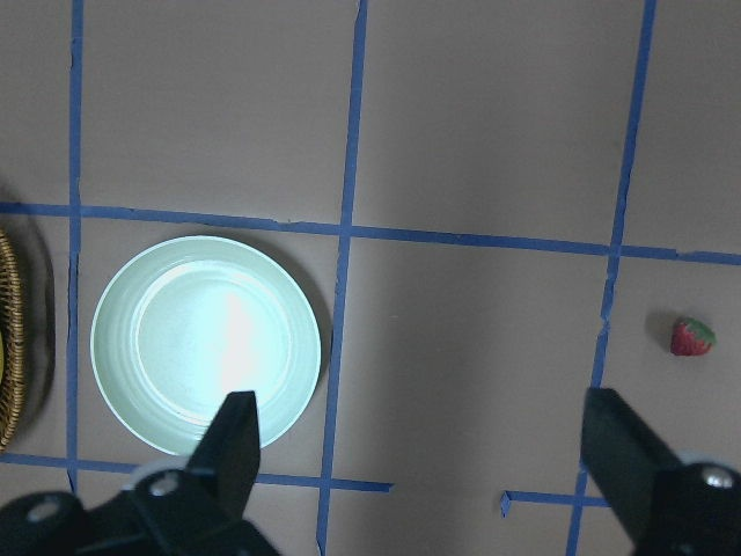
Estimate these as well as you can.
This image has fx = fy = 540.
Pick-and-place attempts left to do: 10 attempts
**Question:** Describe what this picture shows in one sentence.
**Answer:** An open gripper is above a grey surface marked with a grid of blue tape, with a pale mint plate on the left, a strawberry on the right and part of a brown woven item at the left edge.

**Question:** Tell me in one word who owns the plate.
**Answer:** Unknown

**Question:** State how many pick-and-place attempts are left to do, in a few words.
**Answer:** 10 attempts

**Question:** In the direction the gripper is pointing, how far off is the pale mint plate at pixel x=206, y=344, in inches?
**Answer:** 12.1

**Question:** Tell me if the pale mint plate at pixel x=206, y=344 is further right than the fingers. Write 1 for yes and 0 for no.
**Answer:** 0

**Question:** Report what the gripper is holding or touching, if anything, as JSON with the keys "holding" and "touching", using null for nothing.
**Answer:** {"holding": null, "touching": null}

